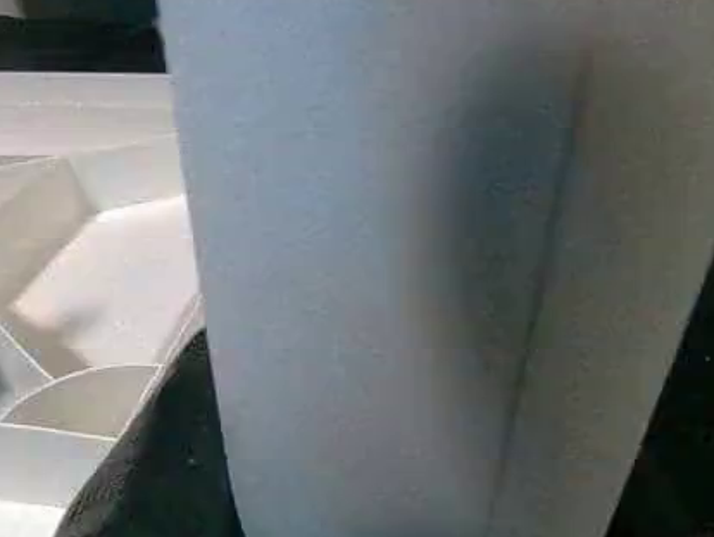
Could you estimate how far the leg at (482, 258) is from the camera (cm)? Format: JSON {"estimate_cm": 5.0}
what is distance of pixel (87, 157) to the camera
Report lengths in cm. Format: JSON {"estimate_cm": 37.4}
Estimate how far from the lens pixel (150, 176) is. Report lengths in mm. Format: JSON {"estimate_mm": 383}
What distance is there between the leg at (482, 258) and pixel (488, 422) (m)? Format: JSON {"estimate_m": 0.015}
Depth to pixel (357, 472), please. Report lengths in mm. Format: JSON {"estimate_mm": 60}
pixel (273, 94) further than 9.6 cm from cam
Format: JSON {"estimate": false}
